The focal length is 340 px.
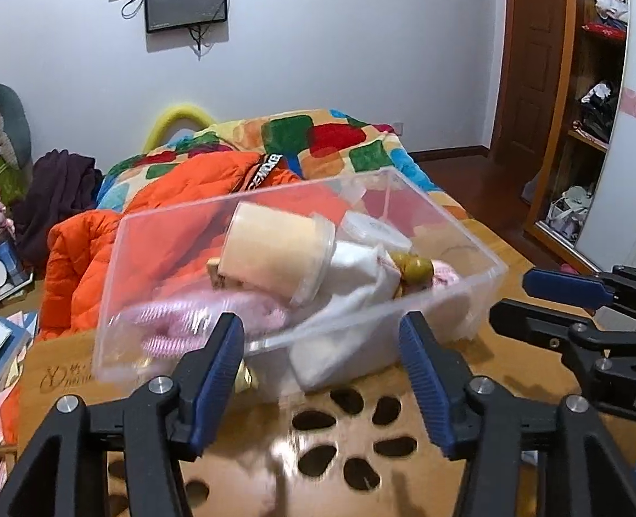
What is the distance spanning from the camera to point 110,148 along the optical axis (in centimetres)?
143.4

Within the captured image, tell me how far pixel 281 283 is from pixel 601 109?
1.591 metres

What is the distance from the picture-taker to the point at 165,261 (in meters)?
0.284

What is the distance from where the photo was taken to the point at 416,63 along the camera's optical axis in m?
1.759

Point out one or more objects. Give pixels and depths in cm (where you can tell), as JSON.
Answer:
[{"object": "clear plastic bin", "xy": [461, 230]}, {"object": "orange jacket", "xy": [169, 197]}, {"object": "small olive gourd", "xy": [414, 268], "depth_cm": 19.5}, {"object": "wooden table", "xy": [268, 483], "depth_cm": 16.4}, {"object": "cream jar", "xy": [277, 255], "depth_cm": 20.5}]

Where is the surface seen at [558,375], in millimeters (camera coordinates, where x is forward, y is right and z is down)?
(211, 194, 99)

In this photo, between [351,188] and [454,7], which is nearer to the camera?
[351,188]

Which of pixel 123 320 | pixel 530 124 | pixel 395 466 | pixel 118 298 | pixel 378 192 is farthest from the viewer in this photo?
pixel 530 124

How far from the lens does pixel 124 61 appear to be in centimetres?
121.6

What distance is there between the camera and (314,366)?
0.192 meters

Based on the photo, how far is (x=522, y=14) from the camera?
1.460 meters

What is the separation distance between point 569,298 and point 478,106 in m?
2.496

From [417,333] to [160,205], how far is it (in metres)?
0.330

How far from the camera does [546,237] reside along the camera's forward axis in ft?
4.434

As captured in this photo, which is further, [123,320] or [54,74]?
[54,74]

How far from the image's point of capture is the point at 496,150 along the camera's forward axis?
2.197 metres

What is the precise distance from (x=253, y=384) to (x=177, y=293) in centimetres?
18.1

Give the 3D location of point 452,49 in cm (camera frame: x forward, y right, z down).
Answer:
(175.9, 88.1, -134.6)
